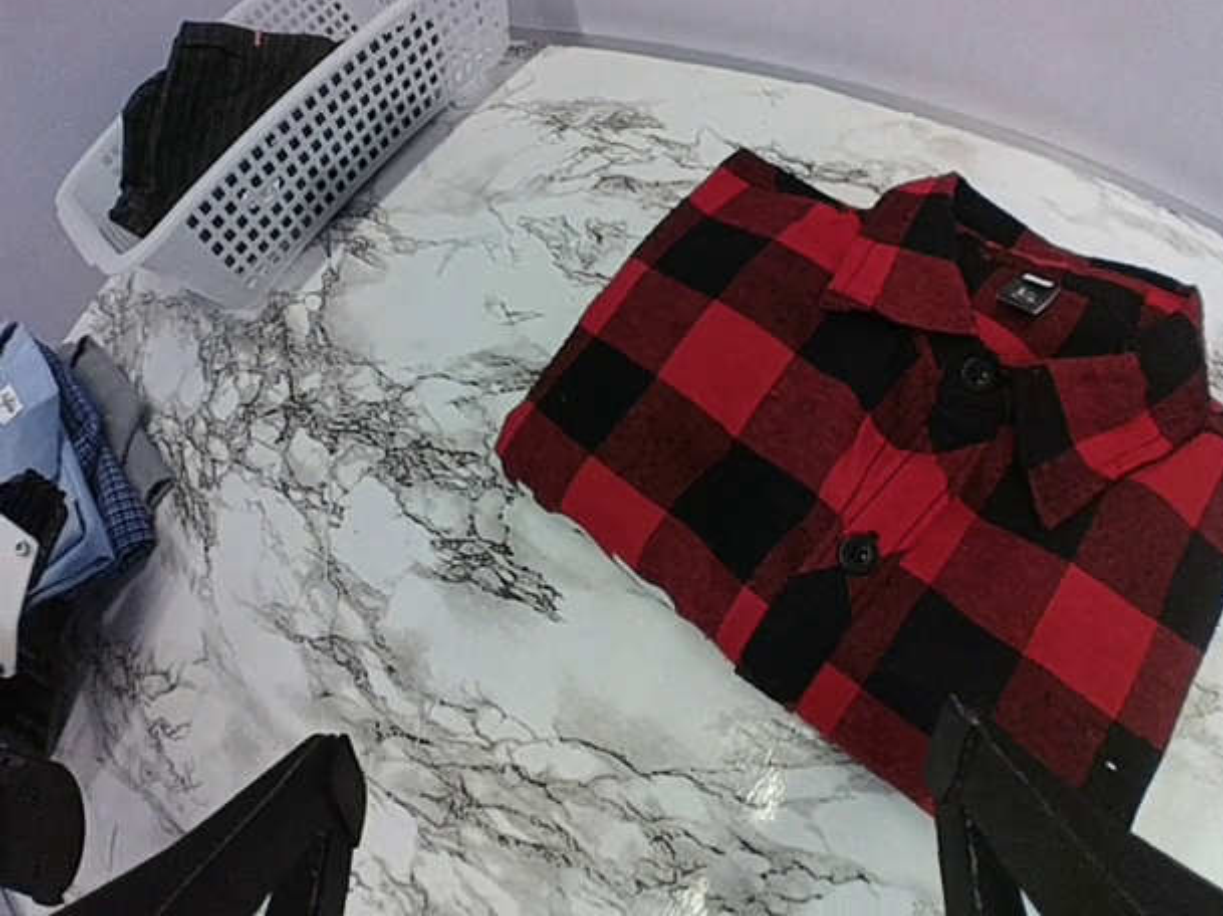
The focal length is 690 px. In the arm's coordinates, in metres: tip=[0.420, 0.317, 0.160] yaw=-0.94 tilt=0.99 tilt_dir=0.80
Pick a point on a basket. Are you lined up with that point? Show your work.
Basket: pixel (416, 17)
Spot straight below the gripper: (736, 778)
Error right in the picture: about -0.141 m
Error up in the picture: about 0.394 m
Picture right, in the arm's axes = (cos(yaw), sin(yaw)) = (cos(-0.94), sin(-0.94)) = (0.590, -0.808)
Picture up, in the arm's axes = (-sin(yaw), cos(yaw)) = (0.808, 0.590)
Move = error right * picture right + error up * picture up = -0.141 * (0.590, -0.808) + 0.394 * (0.808, 0.590) = (0.235, 0.346) m
New position = tip + move = (0.420, 0.317) + (0.235, 0.346) = (0.655, 0.663) m
Length of the move = sqrt(0.235^2 + 0.346^2) = 0.418 m
Lined up (within 0.02 m)? 0.418 >= 0.02, so no
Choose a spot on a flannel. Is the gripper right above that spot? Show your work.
Flannel: pixel (912, 444)
Spot straight below the gripper: (736, 778)
Error right in the picture: about 0.072 m
Error up in the picture: about 0.104 m
Picture right, in the arm's axes = (cos(yaw), sin(yaw)) = (cos(-0.94), sin(-0.94)) = (0.590, -0.808)
Picture up, in the arm's axes = (-sin(yaw), cos(yaw)) = (0.808, 0.590)
Move = error right * picture right + error up * picture up = 0.072 * (0.590, -0.808) + 0.104 * (0.808, 0.590) = (0.127, 0.003) m
New position = tip + move = (0.420, 0.317) + (0.127, 0.003) = (0.547, 0.320) m
Length of the move = sqrt(0.127^2 + 0.003^2) = 0.127 m
Lined up (within 0.02 m)? 0.127 >= 0.02, so no
